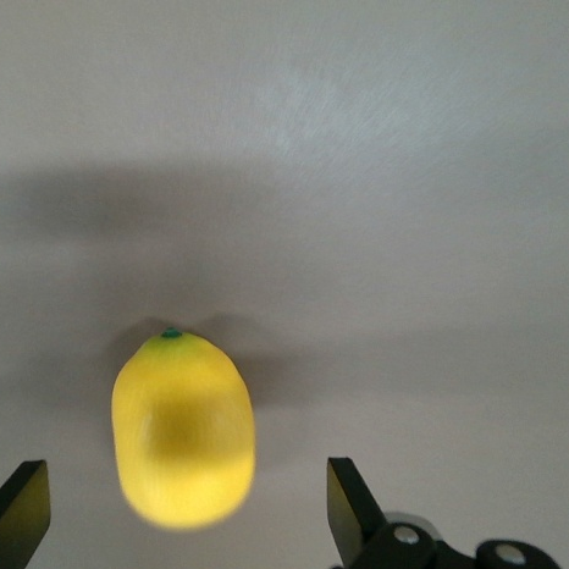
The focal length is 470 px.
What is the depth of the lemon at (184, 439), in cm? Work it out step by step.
Physical size ≈ 8.5 cm
Edges: (175, 329), (192, 528)
Apparent size = √((192 - 175)² + (528 - 329)²) = 200 px
Distance = focal length × physical size / apparent size = 470 × 8.5 / 200 = 20.0 cm
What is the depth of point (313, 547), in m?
0.268
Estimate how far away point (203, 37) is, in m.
0.197
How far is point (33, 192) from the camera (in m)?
0.215
